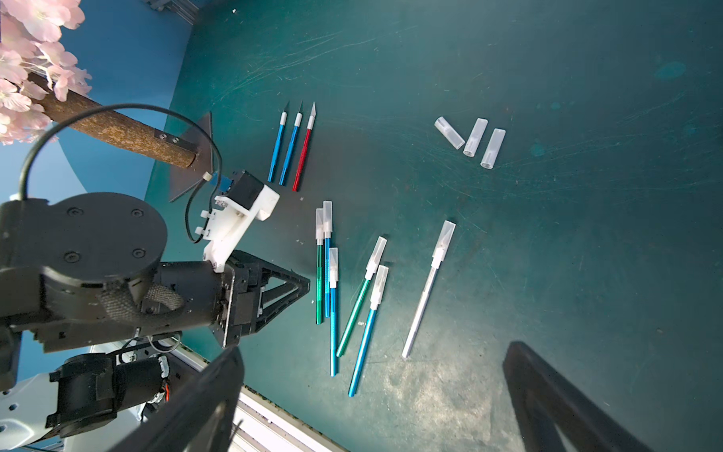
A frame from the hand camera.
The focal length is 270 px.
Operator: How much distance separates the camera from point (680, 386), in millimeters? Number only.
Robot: 198
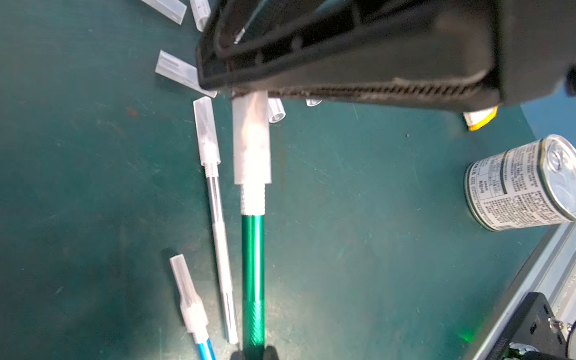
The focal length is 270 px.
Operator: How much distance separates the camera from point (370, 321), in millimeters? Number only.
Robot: 208
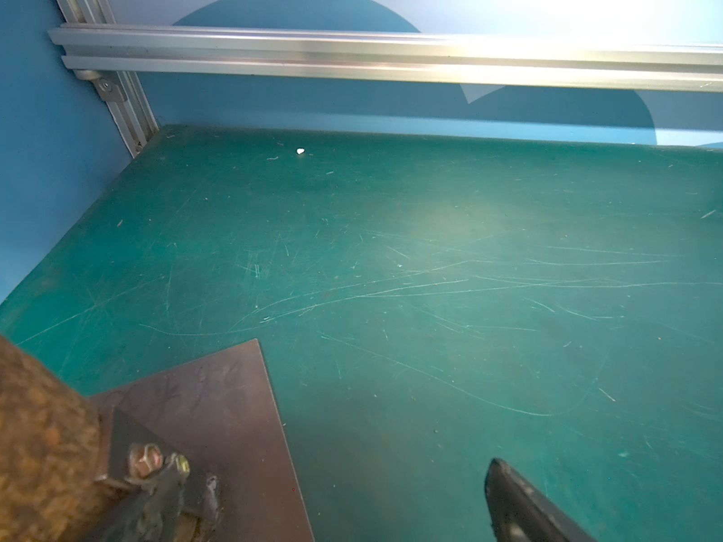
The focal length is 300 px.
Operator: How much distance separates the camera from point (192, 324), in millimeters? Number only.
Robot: 184
